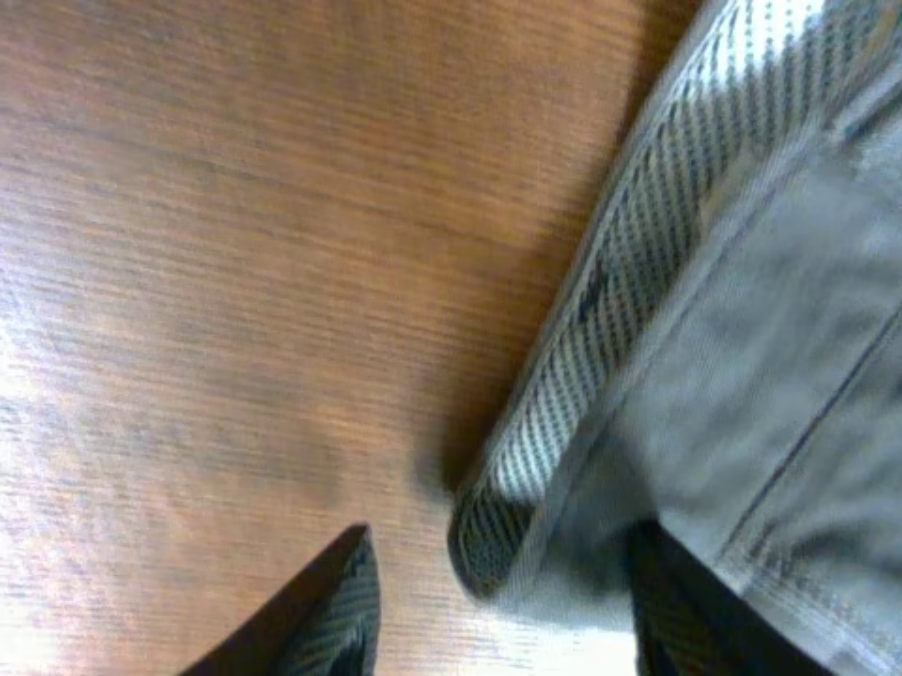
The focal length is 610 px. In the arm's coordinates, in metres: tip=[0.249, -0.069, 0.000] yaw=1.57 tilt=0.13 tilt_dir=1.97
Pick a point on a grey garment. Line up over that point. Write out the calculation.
Grey garment: pixel (848, 419)
Where the gripper would land: (499, 528)
Gap right in the picture ≈ 0.060 m
Gap up in the picture ≈ 0.016 m
Picture right, in the arm's axes = (cos(yaw), sin(yaw)) = (cos(1.57), sin(1.57)) = (0.001, 1.000)
Picture up, in the arm's axes = (-sin(yaw), cos(yaw)) = (-1.000, 0.001)
Move = gap right · picture right + gap up · picture up = 0.060 · (0.001, 1.000) + 0.016 · (-1.000, 0.001) = (-0.016, 0.060) m
Target = tip + move = (0.249, -0.069) + (-0.016, 0.060) = (0.233, -0.009) m
Length of the move = √((-0.016)² + 0.060²) = 0.062 m
Lined up already (within 0.02 m)? 0.062 ≥ 0.02, so no
